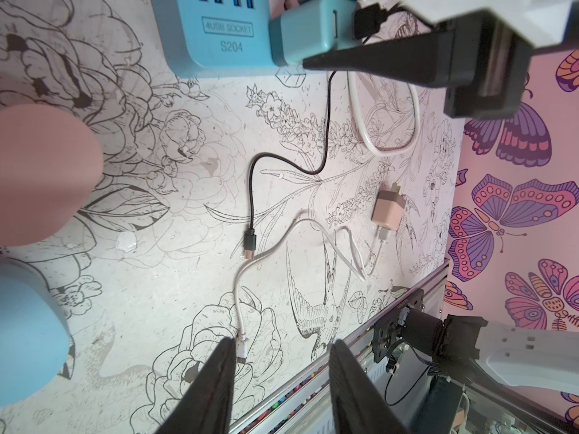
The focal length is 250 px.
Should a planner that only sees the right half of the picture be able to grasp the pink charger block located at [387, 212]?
yes
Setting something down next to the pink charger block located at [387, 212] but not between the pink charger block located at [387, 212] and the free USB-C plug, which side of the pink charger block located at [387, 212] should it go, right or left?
right
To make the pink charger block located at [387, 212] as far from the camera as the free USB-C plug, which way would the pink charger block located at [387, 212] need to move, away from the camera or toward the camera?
toward the camera
